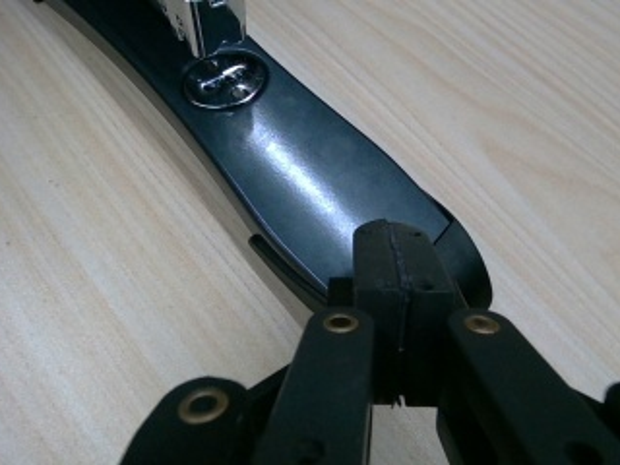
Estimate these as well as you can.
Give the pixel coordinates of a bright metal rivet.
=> (223, 80)
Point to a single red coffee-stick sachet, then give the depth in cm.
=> I can't find the single red coffee-stick sachet in this picture.
